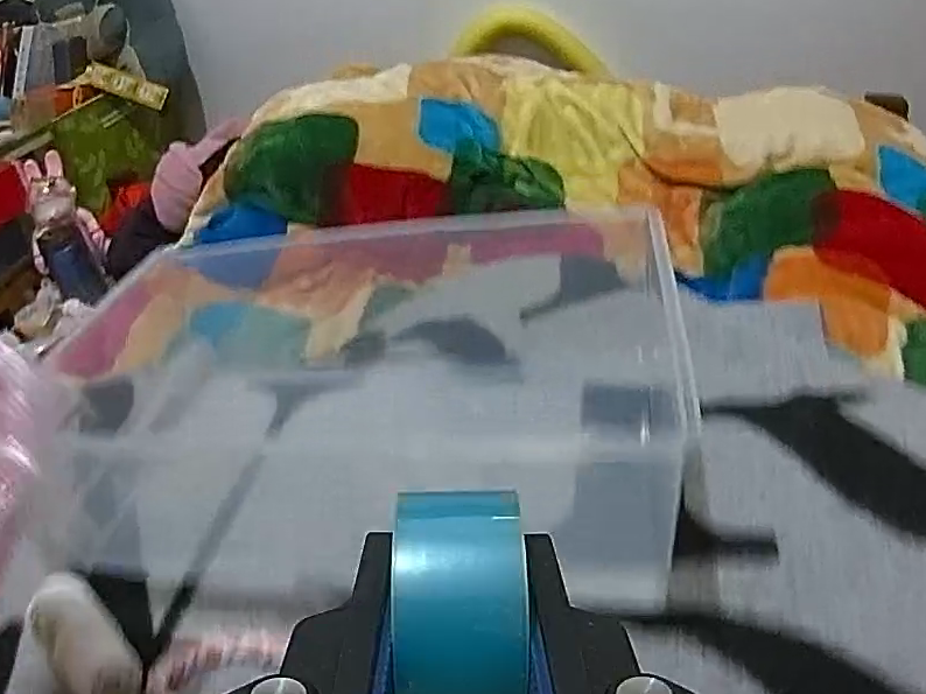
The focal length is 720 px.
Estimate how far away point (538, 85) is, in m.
0.83
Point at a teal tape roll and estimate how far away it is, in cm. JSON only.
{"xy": [460, 562], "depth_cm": 9.4}
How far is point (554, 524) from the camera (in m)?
0.21
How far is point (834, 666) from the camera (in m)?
0.18
